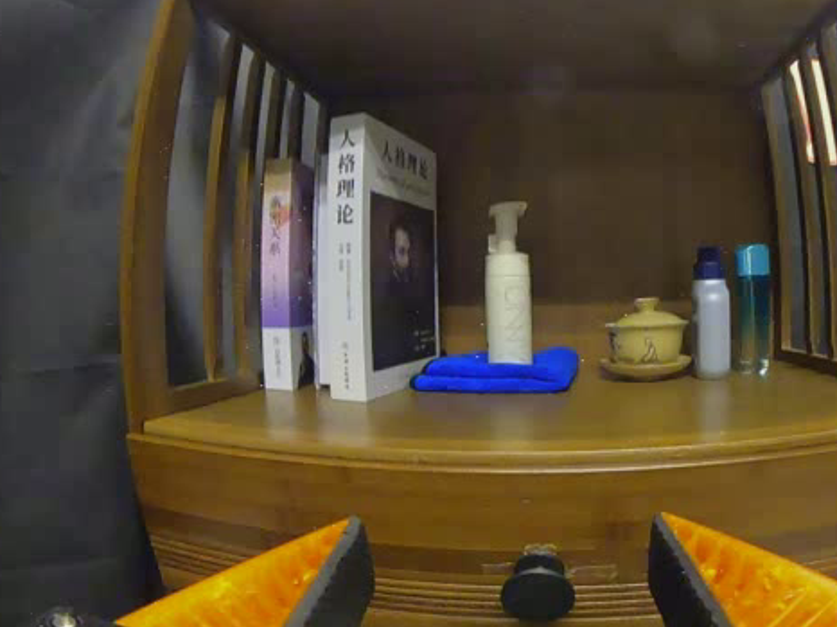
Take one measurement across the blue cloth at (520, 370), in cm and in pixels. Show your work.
Real span ≈ 13.6 cm
Edges: (424, 370), (577, 370)
Span in the image = 577 − 424 = 153 px
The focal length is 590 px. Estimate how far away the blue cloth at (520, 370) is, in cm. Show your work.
Distance from the camera = focal length × real span / span in the image = 590 × 13.6 / 153 = 52.4 cm
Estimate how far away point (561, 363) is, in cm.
53.4
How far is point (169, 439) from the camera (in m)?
0.322
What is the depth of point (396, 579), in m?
0.300
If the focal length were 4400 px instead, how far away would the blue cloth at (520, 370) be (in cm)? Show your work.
Distance from the camera = focal length × real span / span in the image = 4400 × 13.6 / 153 = 391.1 cm
